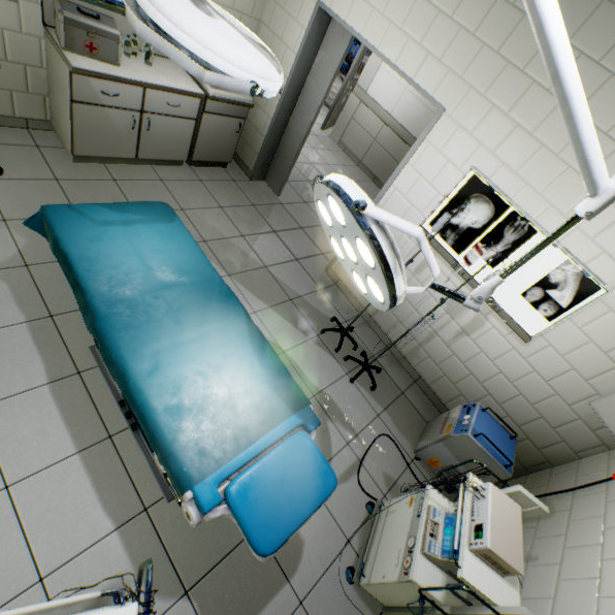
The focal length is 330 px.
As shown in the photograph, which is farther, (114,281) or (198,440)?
(114,281)

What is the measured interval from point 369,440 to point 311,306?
1514 mm

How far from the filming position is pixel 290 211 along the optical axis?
15.6 ft

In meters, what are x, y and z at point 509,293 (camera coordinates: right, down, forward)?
(1.72, -0.12, 2.77)

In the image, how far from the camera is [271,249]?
404 centimetres

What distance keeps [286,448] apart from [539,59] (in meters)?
3.13

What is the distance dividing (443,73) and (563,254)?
179cm

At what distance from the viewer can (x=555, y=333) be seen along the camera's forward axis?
269 cm

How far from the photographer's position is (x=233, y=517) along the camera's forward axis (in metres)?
1.46

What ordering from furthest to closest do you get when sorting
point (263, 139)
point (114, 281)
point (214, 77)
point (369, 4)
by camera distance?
point (263, 139) → point (369, 4) → point (114, 281) → point (214, 77)

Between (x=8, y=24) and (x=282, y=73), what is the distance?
119 inches

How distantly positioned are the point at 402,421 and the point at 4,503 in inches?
117

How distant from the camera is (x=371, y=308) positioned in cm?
391

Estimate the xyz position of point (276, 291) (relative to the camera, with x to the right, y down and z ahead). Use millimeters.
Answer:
(-338, -176, 3624)

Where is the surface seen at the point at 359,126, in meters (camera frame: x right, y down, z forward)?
(1.09, -3.76, 6.84)

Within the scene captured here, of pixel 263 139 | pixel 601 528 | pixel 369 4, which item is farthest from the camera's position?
pixel 263 139

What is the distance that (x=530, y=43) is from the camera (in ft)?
7.67

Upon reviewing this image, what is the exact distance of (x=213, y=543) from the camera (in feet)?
6.69

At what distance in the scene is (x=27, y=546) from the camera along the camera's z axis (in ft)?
5.59

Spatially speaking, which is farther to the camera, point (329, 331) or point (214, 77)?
point (329, 331)

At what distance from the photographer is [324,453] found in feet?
8.93

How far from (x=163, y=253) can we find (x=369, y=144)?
19.7 ft

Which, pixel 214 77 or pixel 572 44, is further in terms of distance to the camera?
pixel 572 44
